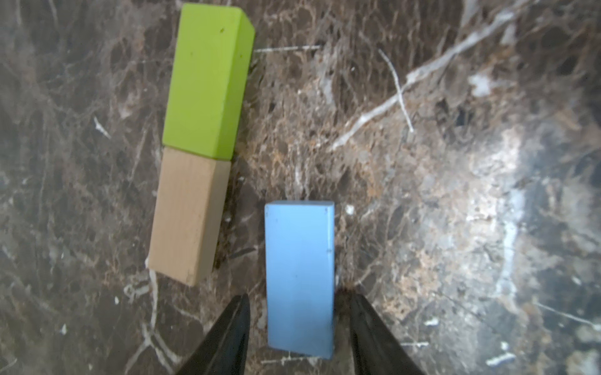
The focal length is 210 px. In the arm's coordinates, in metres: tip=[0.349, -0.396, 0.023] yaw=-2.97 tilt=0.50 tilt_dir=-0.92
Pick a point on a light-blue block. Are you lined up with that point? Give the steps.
Light-blue block: at (299, 223)
Spot straight below the gripper: (298, 305)
Error right in the image ~ 0.002 m
Error up in the image ~ 0.037 m
Image right, in the arm's axes = (cos(yaw), sin(yaw)) = (cos(-2.97), sin(-2.97)) = (-0.985, -0.171)
Image up, in the arm's axes = (-sin(yaw), cos(yaw)) = (0.171, -0.985)
Move = error right * image right + error up * image up = 0.002 * (-0.985, -0.171) + 0.037 * (0.171, -0.985) = (0.004, -0.037) m
New position = tip + move = (0.349, -0.396) + (0.004, -0.037) = (0.353, -0.433) m
Distance to move = sqrt(0.004**2 + (-0.037)**2) = 0.037 m
Lined up (within 0.02 m)? 0.037 >= 0.02, so no
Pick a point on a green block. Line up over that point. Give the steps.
Green block: at (216, 33)
Spot straight below the gripper: (298, 305)
Error right in the image ~ -0.033 m
Error up in the image ~ 0.113 m
Image right, in the arm's axes = (cos(yaw), sin(yaw)) = (cos(-2.97), sin(-2.97)) = (-0.985, -0.171)
Image up, in the arm's axes = (-sin(yaw), cos(yaw)) = (0.171, -0.985)
Move = error right * image right + error up * image up = -0.033 * (-0.985, -0.171) + 0.113 * (0.171, -0.985) = (0.052, -0.106) m
New position = tip + move = (0.349, -0.396) + (0.052, -0.106) = (0.401, -0.502) m
Distance to move = sqrt(0.052**2 + (-0.106)**2) = 0.118 m
Lined up before moving (within 0.02 m)? 0.118 >= 0.02, so no
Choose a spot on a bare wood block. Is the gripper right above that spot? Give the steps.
Bare wood block: at (192, 180)
Spot straight below the gripper: (298, 305)
Error right in the image ~ -0.048 m
Error up in the image ~ 0.054 m
Image right, in the arm's axes = (cos(yaw), sin(yaw)) = (cos(-2.97), sin(-2.97)) = (-0.985, -0.171)
Image up, in the arm's axes = (-sin(yaw), cos(yaw)) = (0.171, -0.985)
Move = error right * image right + error up * image up = -0.048 * (-0.985, -0.171) + 0.054 * (0.171, -0.985) = (0.057, -0.045) m
New position = tip + move = (0.349, -0.396) + (0.057, -0.045) = (0.406, -0.441) m
Distance to move = sqrt(0.057**2 + (-0.045)**2) = 0.073 m
Lined up (within 0.02 m)? 0.073 >= 0.02, so no
